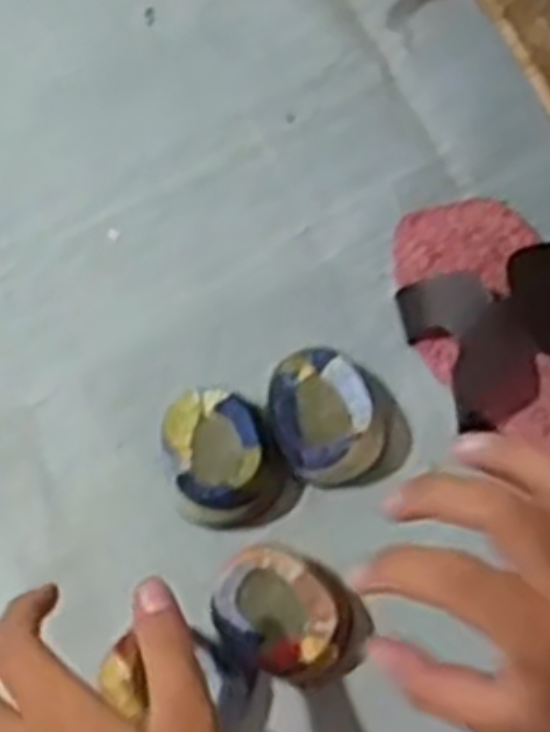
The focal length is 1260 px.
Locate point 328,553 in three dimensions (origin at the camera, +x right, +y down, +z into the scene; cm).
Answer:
(2.6, 8.7, 59.7)

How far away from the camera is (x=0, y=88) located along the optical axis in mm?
684

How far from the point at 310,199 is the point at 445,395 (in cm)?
12.5

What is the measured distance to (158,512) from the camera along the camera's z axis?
618 millimetres

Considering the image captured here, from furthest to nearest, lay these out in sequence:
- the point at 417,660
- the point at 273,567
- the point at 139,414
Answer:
the point at 139,414, the point at 273,567, the point at 417,660

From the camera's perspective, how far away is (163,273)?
0.65 meters

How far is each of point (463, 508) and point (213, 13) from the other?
0.38 m

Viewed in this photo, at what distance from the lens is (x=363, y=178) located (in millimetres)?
640

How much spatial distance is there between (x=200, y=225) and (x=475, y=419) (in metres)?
0.17

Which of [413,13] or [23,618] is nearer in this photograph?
[23,618]

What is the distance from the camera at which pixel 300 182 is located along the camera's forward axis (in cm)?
64.5

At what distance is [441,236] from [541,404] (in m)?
0.10

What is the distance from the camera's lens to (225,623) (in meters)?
0.55

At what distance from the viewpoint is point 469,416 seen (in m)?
0.59

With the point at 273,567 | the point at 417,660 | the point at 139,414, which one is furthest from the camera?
the point at 139,414

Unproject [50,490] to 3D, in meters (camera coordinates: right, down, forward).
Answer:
(-0.105, 0.058, 0.619)

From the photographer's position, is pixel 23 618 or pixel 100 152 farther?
pixel 100 152

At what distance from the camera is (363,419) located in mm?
572

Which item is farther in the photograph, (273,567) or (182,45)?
(182,45)

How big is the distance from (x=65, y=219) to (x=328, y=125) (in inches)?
5.67

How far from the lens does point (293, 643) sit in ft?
1.80

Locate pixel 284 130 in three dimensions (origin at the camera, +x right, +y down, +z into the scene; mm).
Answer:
(5, -123, 655)
